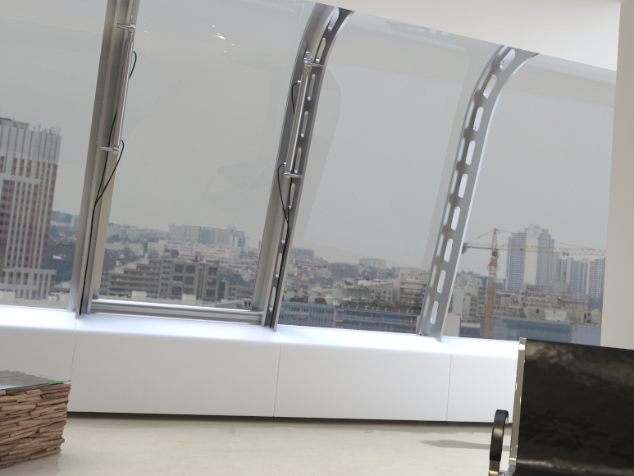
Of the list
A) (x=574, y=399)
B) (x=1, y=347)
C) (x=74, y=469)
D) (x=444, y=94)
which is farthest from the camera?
(x=444, y=94)

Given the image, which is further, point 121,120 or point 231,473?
point 121,120

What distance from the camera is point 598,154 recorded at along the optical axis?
6.84 meters

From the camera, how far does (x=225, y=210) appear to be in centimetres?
593

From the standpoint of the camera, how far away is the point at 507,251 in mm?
6819

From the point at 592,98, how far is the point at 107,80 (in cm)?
422

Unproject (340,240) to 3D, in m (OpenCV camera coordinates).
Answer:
(0.21, 0.02, 6.30)

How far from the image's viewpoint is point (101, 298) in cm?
583

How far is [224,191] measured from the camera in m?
5.89

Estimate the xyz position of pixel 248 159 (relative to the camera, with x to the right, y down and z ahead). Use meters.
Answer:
(-0.56, -0.63, 5.88)

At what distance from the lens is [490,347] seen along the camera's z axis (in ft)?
21.7

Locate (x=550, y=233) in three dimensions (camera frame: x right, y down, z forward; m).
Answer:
(2.23, -0.04, 6.91)

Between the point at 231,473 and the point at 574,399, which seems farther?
the point at 231,473

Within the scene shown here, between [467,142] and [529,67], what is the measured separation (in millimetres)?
817

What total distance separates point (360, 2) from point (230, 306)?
9.24 feet

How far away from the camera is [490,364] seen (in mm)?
6414

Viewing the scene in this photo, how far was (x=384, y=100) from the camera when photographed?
6.08 meters

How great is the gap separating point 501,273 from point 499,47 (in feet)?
7.04

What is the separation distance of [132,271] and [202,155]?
3.54 ft

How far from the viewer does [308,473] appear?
14.4 feet

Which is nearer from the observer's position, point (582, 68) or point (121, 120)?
point (121, 120)

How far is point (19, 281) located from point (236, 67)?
2.33 meters

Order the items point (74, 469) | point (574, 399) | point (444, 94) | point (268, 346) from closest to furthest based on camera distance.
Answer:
1. point (574, 399)
2. point (74, 469)
3. point (268, 346)
4. point (444, 94)
